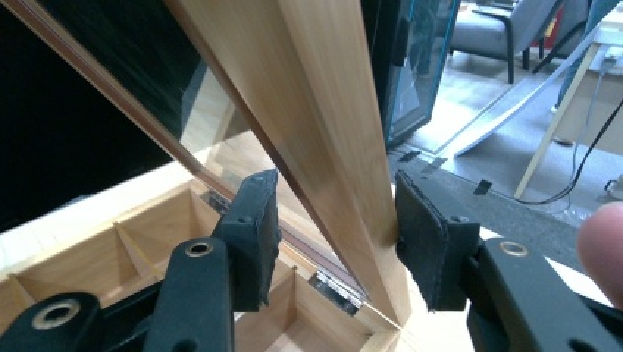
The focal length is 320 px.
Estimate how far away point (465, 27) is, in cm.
229.8
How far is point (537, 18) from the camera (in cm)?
230.0
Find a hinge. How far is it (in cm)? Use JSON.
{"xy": [328, 285], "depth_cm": 21.7}
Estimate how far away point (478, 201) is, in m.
1.482
